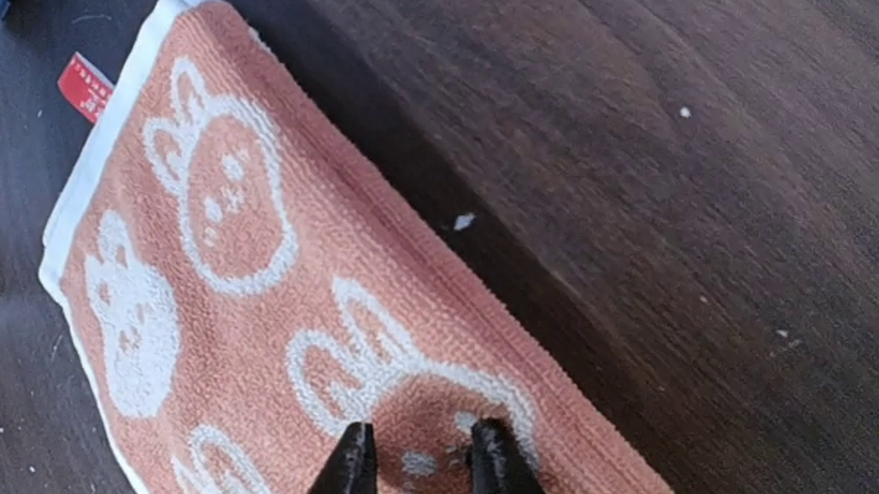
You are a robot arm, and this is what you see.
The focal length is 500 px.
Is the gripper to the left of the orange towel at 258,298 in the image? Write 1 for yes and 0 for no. 0
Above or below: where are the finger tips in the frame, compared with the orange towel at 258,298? below
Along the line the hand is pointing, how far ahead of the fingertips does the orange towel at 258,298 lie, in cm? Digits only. 2.6
